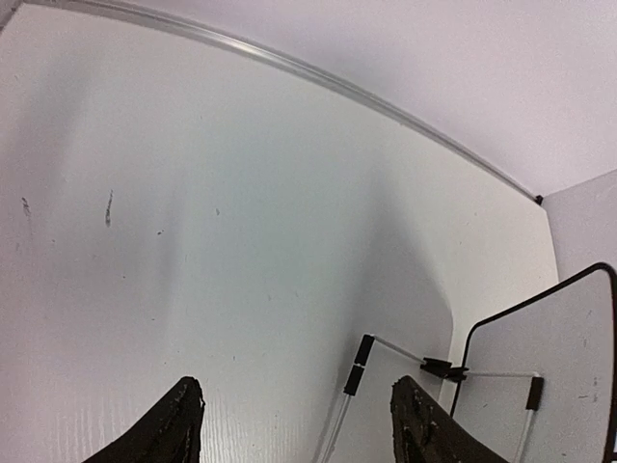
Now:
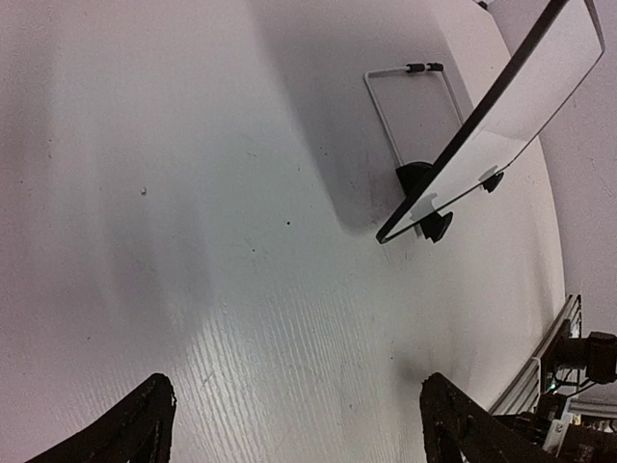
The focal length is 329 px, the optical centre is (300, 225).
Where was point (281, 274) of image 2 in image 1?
out of view
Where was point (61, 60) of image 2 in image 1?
[280, 344]
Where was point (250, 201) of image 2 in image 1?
[386, 446]
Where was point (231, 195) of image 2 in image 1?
[378, 444]
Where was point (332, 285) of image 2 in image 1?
out of view
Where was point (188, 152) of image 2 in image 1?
[360, 420]
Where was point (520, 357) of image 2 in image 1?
out of view
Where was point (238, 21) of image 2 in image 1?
[396, 303]
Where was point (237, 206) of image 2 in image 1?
[380, 450]
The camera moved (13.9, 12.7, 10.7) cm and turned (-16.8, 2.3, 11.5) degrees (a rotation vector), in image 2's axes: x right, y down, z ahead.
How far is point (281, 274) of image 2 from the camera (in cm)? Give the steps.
Same point in image 1: out of view, so can't triangulate
Estimated depth ~ 21.7 cm
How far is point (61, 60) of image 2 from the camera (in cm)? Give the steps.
Same point in image 1: (280, 344)
Lens distortion: too large to triangulate
Estimated depth ~ 15.3 cm
